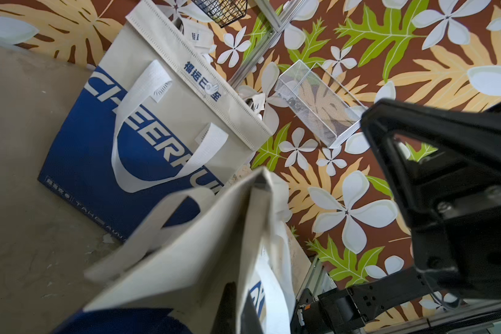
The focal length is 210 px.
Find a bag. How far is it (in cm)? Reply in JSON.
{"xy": [121, 158], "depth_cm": 26.6}
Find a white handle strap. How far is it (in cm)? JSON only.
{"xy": [153, 83], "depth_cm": 22.2}
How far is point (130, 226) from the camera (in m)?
0.306
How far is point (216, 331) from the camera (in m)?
0.067
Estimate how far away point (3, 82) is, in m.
0.339
